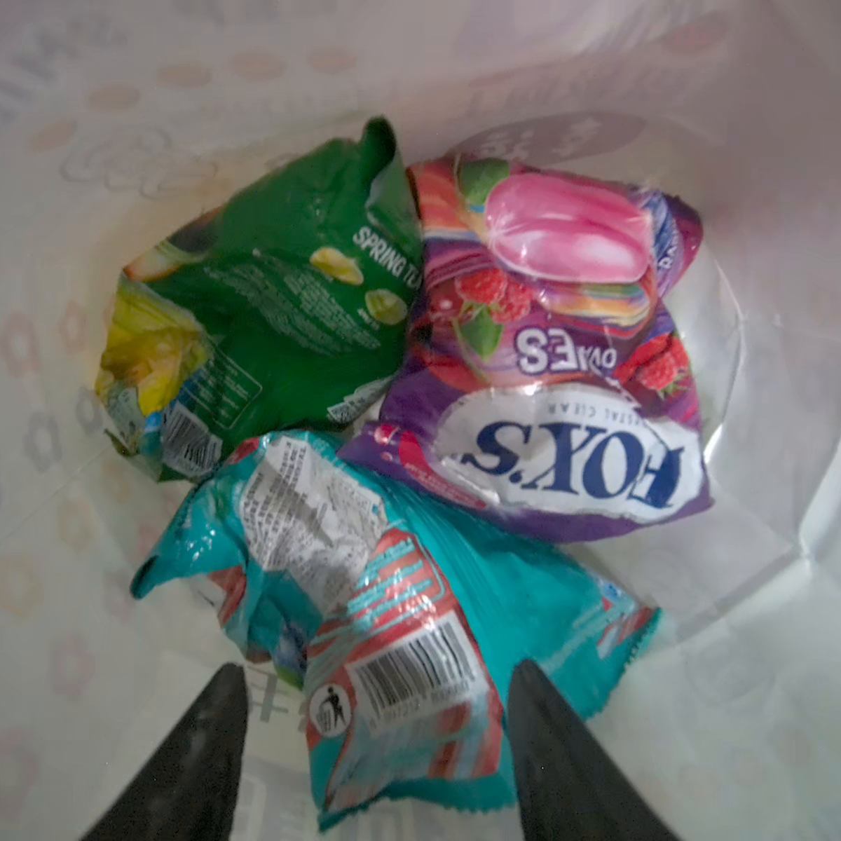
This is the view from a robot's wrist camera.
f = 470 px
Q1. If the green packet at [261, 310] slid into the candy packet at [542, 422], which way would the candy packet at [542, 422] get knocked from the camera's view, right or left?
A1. Right.

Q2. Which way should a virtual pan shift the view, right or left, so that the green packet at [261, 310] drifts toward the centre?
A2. Left.

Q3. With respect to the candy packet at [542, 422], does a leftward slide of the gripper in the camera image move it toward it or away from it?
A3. Away from it.

